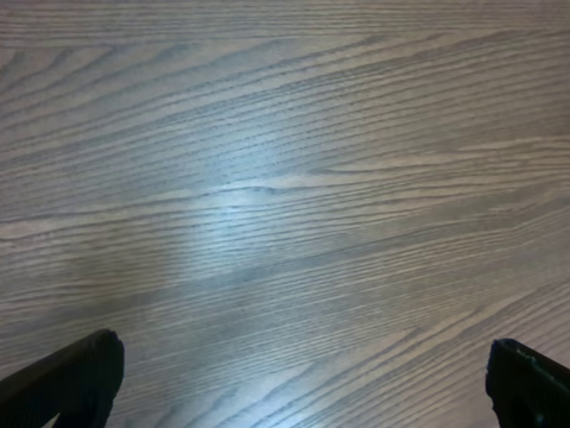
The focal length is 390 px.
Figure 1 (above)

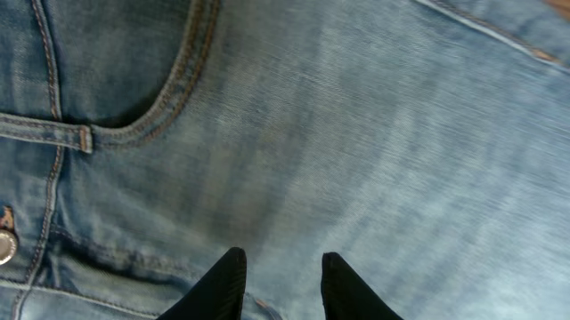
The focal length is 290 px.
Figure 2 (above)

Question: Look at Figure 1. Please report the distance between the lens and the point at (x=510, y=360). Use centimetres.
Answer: 8.2 centimetres

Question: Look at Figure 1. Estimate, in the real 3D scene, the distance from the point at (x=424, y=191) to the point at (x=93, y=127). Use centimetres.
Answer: 29.4 centimetres

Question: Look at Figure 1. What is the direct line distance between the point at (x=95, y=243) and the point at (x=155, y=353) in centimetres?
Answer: 9.6 centimetres

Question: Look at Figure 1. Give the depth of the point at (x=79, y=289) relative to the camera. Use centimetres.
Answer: 29.2 centimetres

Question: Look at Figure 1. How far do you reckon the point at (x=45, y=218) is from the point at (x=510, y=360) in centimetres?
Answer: 30.6 centimetres

